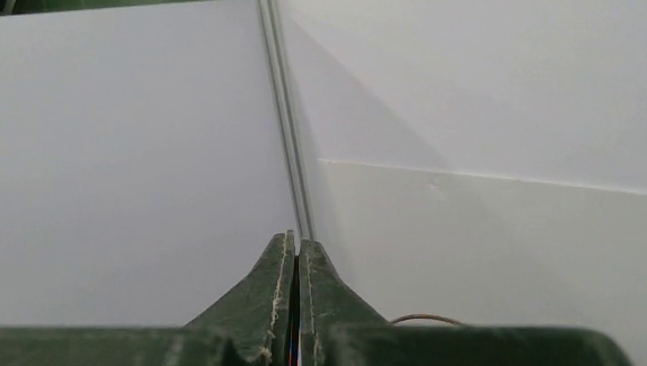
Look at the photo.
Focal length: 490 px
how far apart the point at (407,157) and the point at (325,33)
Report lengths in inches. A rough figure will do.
11 inches
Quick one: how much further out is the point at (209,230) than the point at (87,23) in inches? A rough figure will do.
6 inches
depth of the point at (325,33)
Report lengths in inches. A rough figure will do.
34 inches
